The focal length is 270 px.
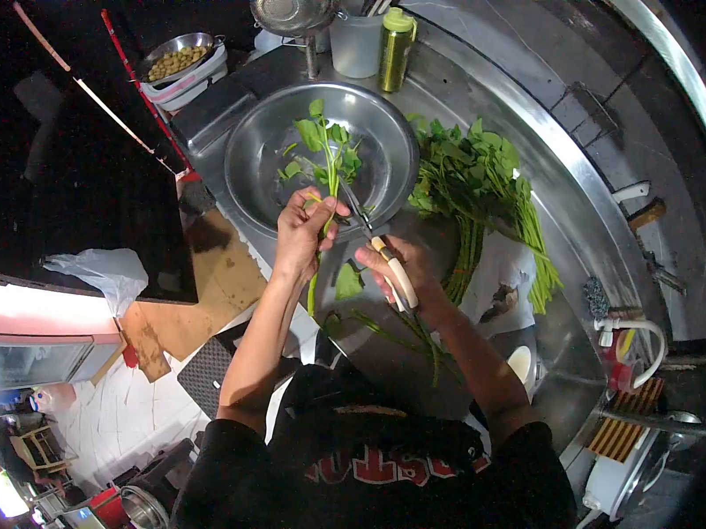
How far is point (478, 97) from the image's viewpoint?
0.535 meters

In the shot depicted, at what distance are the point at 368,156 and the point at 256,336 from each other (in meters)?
0.491

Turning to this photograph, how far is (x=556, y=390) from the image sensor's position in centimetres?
87.3

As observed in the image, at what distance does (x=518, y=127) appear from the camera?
1.671 feet

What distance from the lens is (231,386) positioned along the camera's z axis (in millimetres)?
314

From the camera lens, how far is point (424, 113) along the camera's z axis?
2.162 ft

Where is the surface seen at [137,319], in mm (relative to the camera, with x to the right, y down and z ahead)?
(-1234, 321, 1173)

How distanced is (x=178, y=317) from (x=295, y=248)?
1.326 metres

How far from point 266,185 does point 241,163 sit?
0.080 m

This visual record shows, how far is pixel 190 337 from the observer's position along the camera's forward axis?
1.229m

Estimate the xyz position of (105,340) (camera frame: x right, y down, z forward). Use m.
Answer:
(-1.551, 0.490, 1.118)

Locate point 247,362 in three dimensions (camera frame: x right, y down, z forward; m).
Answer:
(-0.137, 0.129, 0.318)

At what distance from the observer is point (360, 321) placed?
1.760ft

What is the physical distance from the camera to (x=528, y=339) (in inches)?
32.34

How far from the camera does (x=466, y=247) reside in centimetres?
52.7

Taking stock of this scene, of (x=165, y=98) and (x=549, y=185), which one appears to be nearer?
(x=549, y=185)

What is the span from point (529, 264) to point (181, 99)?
109.0cm

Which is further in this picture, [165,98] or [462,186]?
[165,98]

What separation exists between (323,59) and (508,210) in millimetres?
667

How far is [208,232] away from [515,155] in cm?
142.8
